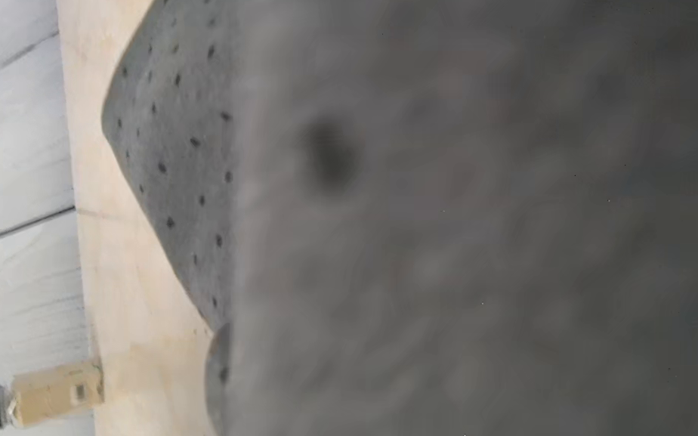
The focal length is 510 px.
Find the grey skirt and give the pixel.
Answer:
(528, 183)

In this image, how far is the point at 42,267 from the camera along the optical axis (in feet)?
2.186

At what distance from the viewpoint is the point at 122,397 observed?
505mm

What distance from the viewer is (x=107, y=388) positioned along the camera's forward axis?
57.7 cm

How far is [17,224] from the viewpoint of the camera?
25.81 inches

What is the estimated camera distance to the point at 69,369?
22.85 inches

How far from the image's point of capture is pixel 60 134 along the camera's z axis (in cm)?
67.7

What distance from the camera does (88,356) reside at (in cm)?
69.0

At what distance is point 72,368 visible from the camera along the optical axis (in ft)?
1.902
